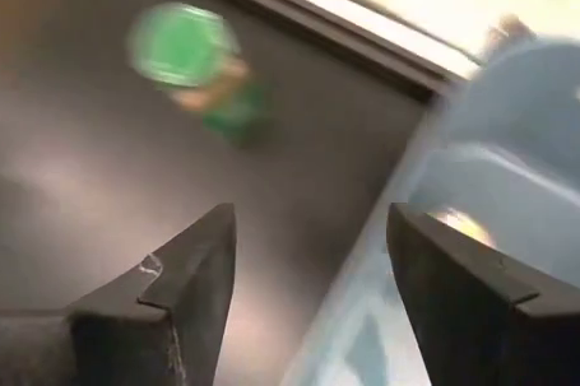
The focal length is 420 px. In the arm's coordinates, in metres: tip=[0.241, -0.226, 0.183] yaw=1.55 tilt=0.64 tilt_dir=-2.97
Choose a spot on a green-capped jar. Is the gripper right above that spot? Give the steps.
Green-capped jar: at (193, 61)
Spot straight below the gripper: (334, 251)
Gap right in the picture ≈ -0.069 m
Gap up in the picture ≈ 0.093 m
Picture right, in the arm's axes = (cos(yaw), sin(yaw)) = (cos(1.55), sin(1.55)) = (0.021, 1.000)
Picture up, in the arm's axes = (-sin(yaw), cos(yaw)) = (-1.000, 0.021)
Move = gap right * picture right + gap up * picture up = -0.069 * (0.021, 1.000) + 0.093 * (-1.000, 0.021) = (-0.094, -0.067) m
Target = tip + move = (0.241, -0.226) + (-0.094, -0.067) = (0.147, -0.293) m
Length of the move = sqrt((-0.094)^2 + (-0.067)^2) = 0.115 m
Lined up (within 0.02 m)? 0.115 >= 0.02, so no
